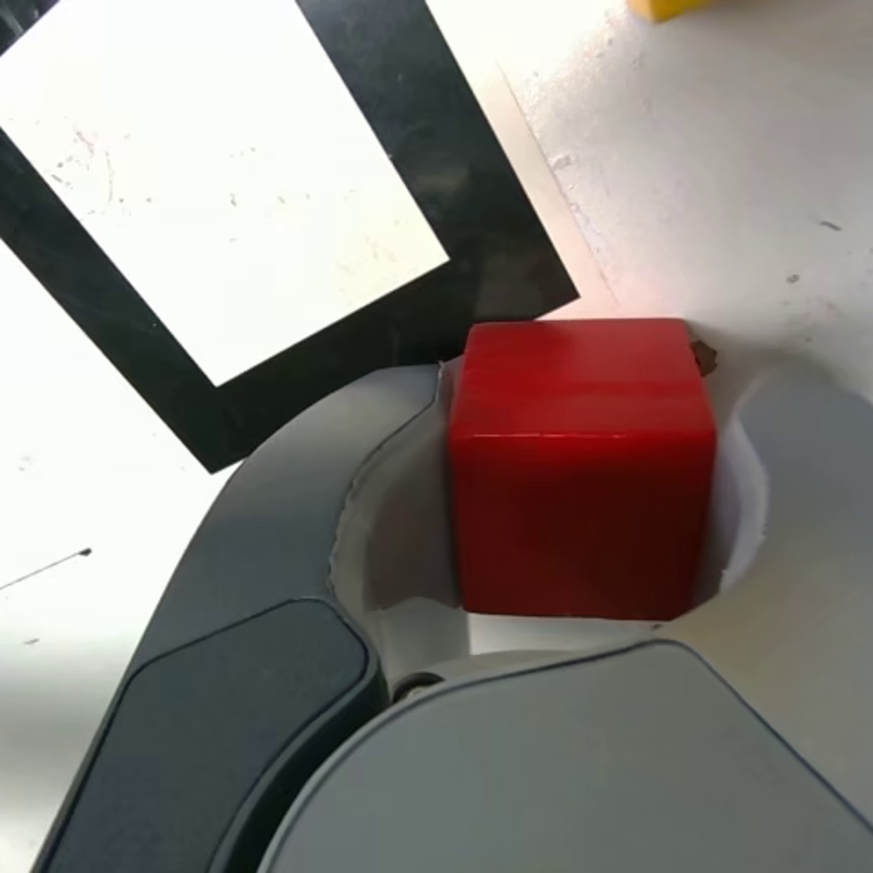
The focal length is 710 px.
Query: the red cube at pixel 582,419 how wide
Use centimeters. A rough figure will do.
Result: 4
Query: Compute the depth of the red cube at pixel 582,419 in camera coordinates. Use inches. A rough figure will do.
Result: 4
